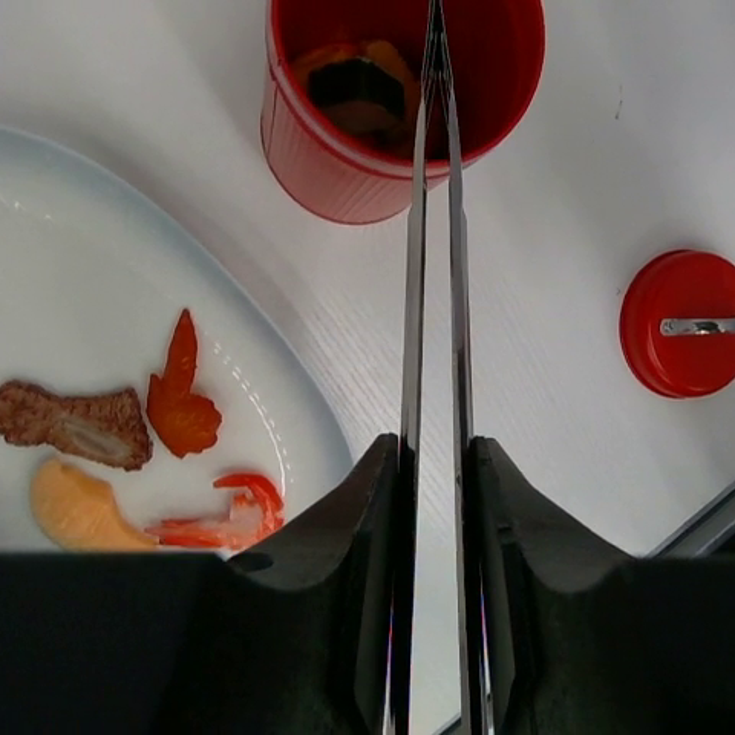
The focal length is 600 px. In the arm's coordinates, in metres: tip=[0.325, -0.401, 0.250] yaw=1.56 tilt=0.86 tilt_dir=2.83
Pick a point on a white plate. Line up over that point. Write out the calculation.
White plate: pixel (77, 276)
Spot straight below the gripper: (321, 380)
Gap right in the picture ≈ -0.131 m
Gap up in the picture ≈ 0.058 m
Picture right, in the arm's axes = (cos(yaw), sin(yaw)) = (cos(1.56), sin(1.56)) = (0.011, 1.000)
Picture up, in the arm's axes = (-sin(yaw), cos(yaw)) = (-1.000, 0.011)
Move = gap right * picture right + gap up * picture up = -0.131 * (0.011, 1.000) + 0.058 * (-1.000, 0.011) = (-0.059, -0.130) m
Target = tip + move = (0.325, -0.401) + (-0.059, -0.130) = (0.266, -0.531) m
Distance to move = sqrt((-0.059)^2 + (-0.130)^2) = 0.143 m
Lined up to begin with (within 0.02 m)? 0.143 >= 0.02, so no
